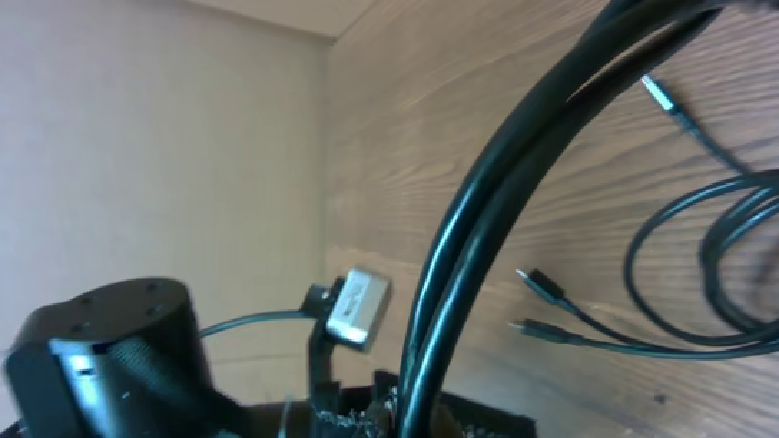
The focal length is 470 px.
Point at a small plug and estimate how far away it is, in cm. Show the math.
Pixel: (544, 286)
Edges: (528, 274), (561, 300)
Apparent size = √((561 - 528)² + (300 - 274)²) = 42 px
Real size ≈ 3.7 cm
Distance = focal length · real size / apparent size = 470 · 3.7 / 42 = 41.4 cm
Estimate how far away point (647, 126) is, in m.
0.30
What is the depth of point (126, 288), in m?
0.22
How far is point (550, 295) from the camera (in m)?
0.38
